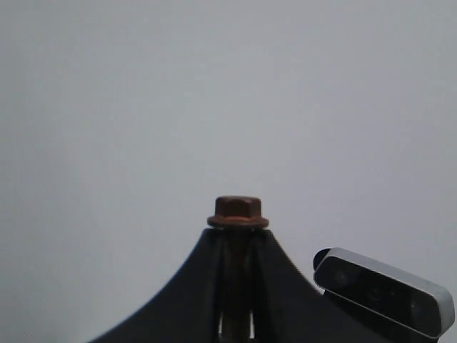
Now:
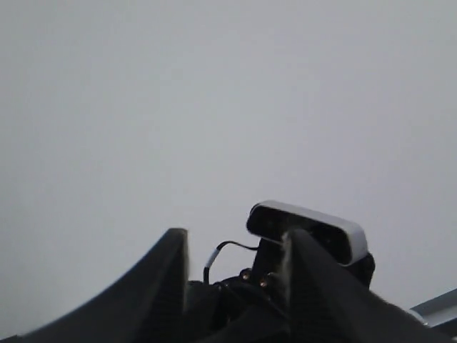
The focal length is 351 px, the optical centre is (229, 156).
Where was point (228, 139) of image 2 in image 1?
[254, 176]
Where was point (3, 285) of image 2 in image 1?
[21, 318]
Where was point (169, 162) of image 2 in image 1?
[194, 197]
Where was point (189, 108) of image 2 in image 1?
[215, 144]
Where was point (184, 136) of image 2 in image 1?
[210, 172]
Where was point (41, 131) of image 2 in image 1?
[66, 163]
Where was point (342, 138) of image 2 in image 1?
[375, 178]
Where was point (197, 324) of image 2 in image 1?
moved
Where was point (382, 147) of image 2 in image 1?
[418, 189]
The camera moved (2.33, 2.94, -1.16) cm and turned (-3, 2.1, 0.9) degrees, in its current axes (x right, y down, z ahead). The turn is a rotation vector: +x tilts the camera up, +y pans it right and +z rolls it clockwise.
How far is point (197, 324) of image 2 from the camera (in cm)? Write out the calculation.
Match in image 1: it moved, so can't triangulate
Depth ≈ 13.7 cm
